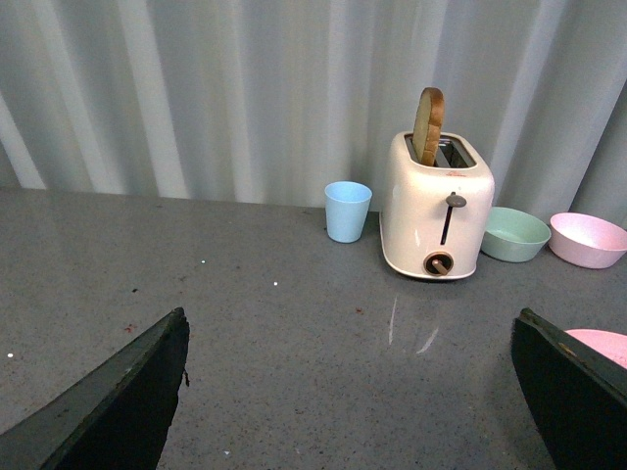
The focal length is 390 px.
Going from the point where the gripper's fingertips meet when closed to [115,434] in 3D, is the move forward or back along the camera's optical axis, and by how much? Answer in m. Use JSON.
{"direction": "back", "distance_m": 0.033}

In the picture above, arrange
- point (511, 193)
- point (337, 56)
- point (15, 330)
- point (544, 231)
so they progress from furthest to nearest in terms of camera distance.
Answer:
point (511, 193)
point (544, 231)
point (337, 56)
point (15, 330)

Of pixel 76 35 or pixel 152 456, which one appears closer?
pixel 152 456

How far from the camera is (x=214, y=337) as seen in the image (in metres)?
0.469

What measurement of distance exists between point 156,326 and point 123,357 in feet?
0.039

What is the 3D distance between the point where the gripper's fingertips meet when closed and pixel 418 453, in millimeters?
314

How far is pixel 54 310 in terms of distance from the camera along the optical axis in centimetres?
50.3

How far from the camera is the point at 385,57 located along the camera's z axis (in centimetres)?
63.9

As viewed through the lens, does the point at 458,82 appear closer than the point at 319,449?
No

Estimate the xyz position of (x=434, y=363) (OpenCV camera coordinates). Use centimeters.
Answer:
(13.7, 13.9, 44.1)

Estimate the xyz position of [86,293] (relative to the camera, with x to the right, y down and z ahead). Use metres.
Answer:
(-0.312, 0.072, 0.535)

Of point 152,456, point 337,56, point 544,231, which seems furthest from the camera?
point 544,231

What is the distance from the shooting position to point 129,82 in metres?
0.687

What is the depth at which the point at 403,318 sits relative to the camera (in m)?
0.505

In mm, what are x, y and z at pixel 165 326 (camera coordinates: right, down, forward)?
(-33, 19, 88)

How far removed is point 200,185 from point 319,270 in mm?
348

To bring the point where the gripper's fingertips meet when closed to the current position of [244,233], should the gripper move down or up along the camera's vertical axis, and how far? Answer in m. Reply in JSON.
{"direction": "up", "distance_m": 0.034}

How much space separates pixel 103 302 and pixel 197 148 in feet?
1.147

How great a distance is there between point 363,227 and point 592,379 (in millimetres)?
639

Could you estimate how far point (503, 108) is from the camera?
0.630 meters

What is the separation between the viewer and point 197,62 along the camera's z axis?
665 mm

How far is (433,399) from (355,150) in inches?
18.28

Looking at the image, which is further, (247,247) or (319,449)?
(247,247)

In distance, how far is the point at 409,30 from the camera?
598mm

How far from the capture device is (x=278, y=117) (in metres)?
0.708

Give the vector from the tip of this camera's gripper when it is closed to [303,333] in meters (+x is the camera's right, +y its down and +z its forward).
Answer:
(-0.021, 0.092, 0.377)

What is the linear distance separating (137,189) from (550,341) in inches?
33.61
